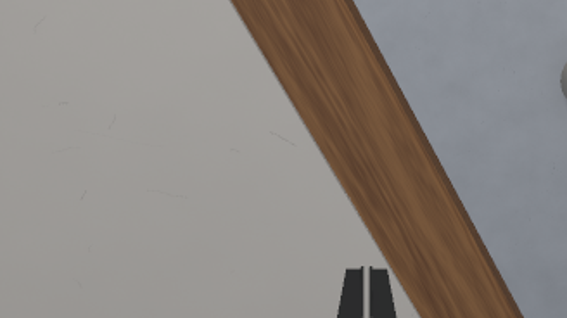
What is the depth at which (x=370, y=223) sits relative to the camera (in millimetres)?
237

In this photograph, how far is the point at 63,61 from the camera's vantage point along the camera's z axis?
8.82 inches

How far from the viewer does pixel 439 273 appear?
24.1 centimetres

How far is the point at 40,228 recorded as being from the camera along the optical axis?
0.805 ft

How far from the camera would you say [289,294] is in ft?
0.808

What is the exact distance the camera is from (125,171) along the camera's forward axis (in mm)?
235
